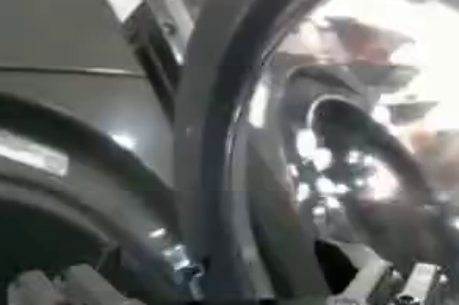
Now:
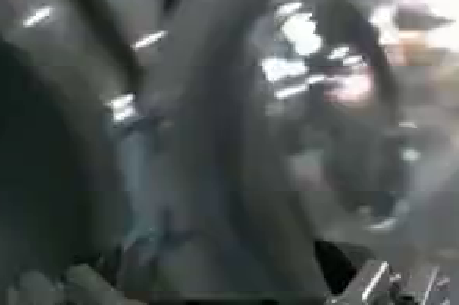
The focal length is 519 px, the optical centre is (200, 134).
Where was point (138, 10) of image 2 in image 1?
[164, 163]
